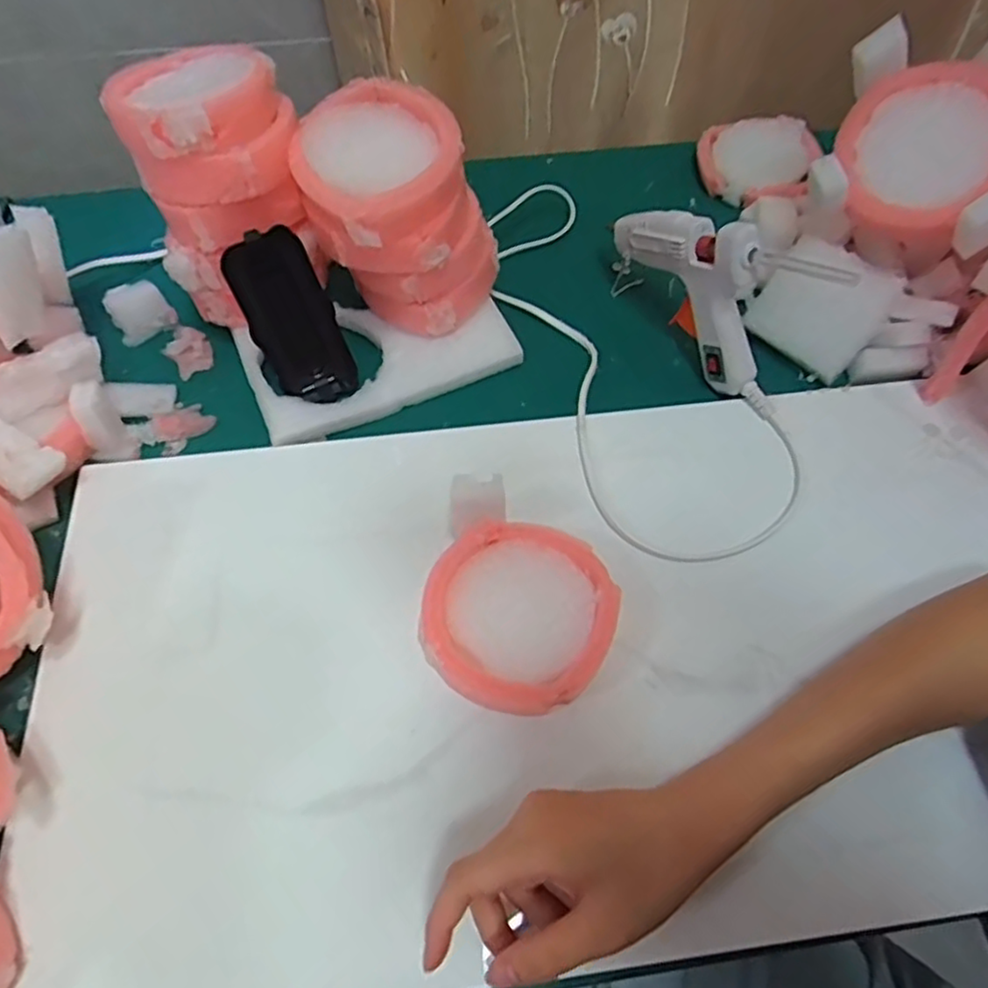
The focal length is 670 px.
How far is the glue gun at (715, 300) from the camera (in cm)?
43.2
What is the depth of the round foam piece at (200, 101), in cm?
39.0
